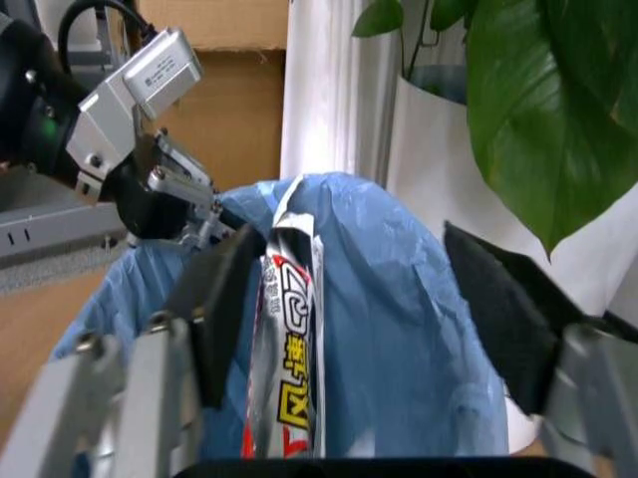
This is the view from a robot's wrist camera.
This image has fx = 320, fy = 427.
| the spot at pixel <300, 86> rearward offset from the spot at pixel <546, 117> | 0.437 metres |
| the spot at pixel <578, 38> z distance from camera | 0.232 metres |
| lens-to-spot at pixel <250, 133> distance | 0.847 metres |
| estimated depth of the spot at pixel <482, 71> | 0.287 metres |
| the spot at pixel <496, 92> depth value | 0.279 metres |
